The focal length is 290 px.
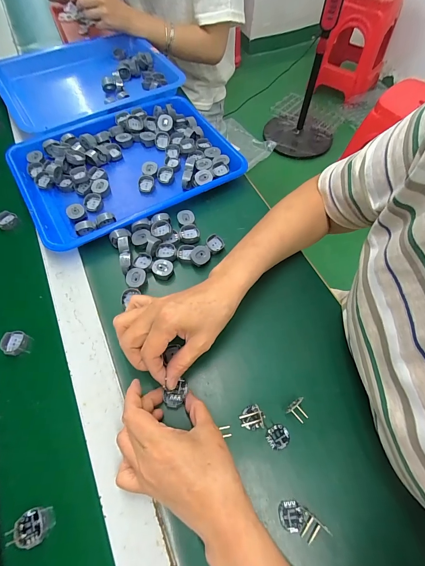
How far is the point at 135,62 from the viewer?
60.3 centimetres

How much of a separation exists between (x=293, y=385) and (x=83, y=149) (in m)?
0.484

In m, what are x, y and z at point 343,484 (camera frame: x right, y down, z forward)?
(0.132, 0.203, 0.290)

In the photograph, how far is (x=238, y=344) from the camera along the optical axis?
1.178ft

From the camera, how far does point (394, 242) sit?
27.7cm

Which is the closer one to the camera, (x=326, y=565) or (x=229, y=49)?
(x=326, y=565)

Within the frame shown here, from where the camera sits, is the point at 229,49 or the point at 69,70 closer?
the point at 69,70

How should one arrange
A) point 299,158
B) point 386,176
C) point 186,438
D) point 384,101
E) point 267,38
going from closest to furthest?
point 186,438 < point 386,176 < point 384,101 < point 299,158 < point 267,38

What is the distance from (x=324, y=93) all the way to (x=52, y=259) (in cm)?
198.6

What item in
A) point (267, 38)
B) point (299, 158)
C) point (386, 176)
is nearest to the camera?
point (386, 176)

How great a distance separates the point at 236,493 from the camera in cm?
23.5

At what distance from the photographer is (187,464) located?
0.236 meters

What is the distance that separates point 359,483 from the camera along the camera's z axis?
0.290m

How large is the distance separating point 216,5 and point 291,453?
33.21 inches

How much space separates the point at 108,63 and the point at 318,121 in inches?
53.68

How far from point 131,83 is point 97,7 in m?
0.166

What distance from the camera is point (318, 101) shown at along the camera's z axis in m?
1.747

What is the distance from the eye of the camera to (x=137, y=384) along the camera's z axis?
29.3cm

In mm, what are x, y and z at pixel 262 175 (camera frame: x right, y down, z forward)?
(267, -579, 1556)

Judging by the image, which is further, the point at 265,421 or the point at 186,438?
the point at 265,421

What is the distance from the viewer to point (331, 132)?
64.80 inches

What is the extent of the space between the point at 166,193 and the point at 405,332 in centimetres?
37.9

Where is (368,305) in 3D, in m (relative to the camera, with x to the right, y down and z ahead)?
(0.159, 0.023, 0.293)
